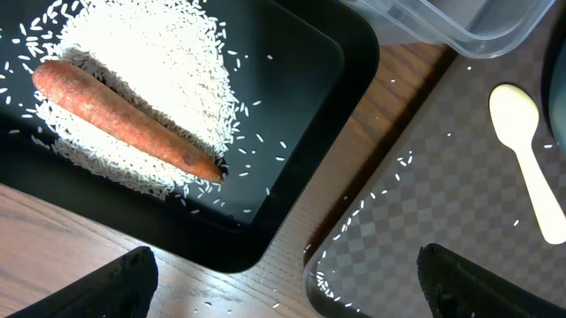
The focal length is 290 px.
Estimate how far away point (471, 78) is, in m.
0.213
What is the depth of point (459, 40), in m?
0.201
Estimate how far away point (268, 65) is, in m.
0.199
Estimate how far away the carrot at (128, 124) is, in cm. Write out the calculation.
Real span ≈ 2.2 cm
Opposite edges: (120, 139), (138, 109)
Apparent span = √((138 - 120)² + (139 - 109)²) = 35 px
Depth = focal length · real span / apparent span = 290 · 2.2 / 35 = 18.2 cm
